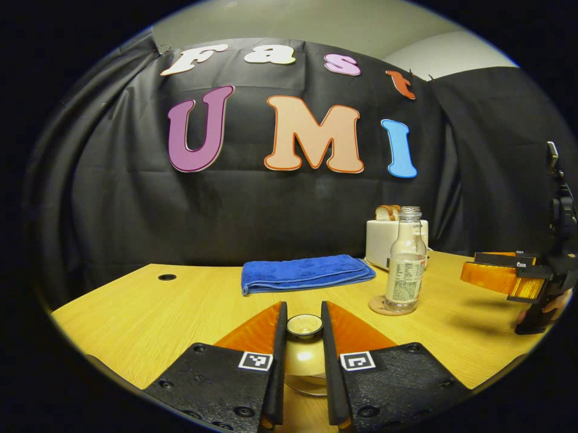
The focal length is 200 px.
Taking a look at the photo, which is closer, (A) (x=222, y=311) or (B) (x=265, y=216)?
(A) (x=222, y=311)

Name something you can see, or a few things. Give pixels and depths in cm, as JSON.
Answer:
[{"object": "bottle", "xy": [404, 264], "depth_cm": 23.5}, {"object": "toaster", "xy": [379, 240], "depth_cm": 51.4}]

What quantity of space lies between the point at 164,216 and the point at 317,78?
0.832 metres

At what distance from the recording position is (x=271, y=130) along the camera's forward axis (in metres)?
0.566

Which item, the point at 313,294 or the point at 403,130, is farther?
the point at 403,130

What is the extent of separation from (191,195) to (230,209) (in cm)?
14.3

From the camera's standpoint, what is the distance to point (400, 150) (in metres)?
0.621

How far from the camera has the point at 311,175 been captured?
0.603 meters

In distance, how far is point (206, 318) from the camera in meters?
0.256

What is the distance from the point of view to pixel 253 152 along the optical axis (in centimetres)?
56.9

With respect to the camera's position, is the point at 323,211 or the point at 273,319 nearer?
the point at 273,319

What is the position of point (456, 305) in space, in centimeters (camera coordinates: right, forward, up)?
(28.9, 20.5, -17.7)

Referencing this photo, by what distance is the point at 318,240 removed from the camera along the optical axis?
62.7 cm

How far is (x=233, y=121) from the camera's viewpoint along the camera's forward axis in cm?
55.0

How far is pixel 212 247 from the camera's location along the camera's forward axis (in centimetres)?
58.4

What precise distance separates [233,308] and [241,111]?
64.5 centimetres

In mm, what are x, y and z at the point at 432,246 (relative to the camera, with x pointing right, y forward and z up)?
(592, 629, -139)

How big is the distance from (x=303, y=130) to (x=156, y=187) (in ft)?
1.760
